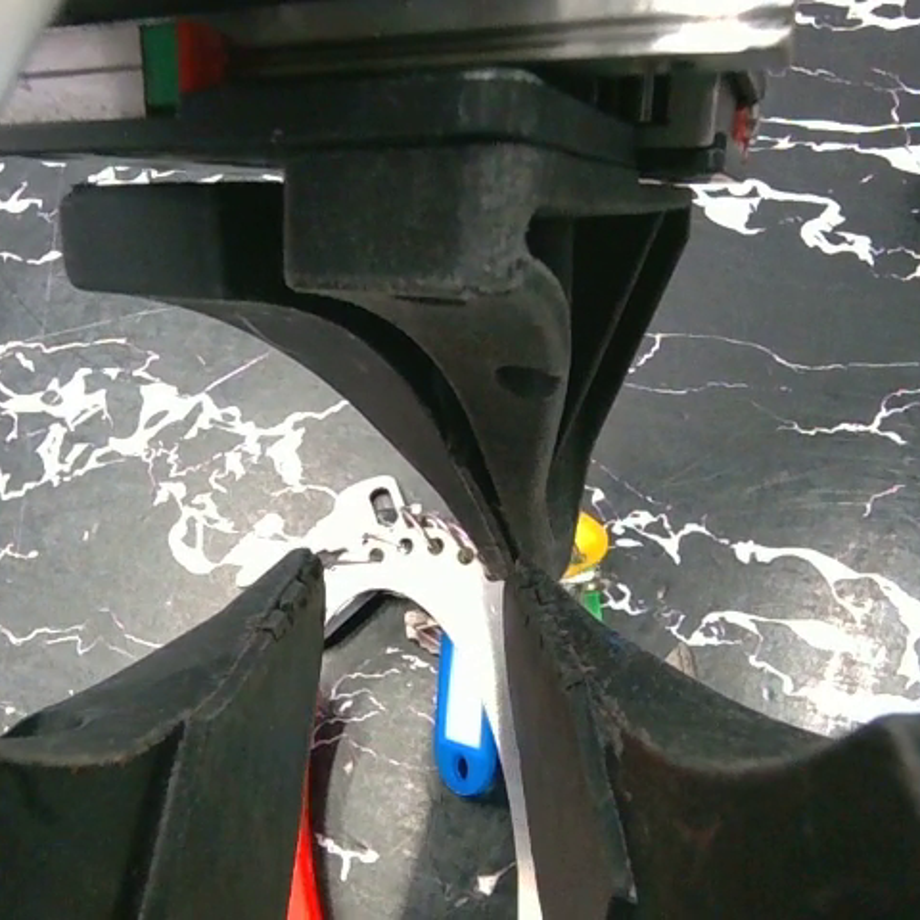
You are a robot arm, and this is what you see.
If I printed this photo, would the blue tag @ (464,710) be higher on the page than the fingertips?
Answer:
No.
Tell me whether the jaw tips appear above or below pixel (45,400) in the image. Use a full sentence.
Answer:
The jaw tips appear below pixel (45,400) in the image.
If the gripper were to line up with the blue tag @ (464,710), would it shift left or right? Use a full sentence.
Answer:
From the hand's current position, the blue tag @ (464,710) is to the right.
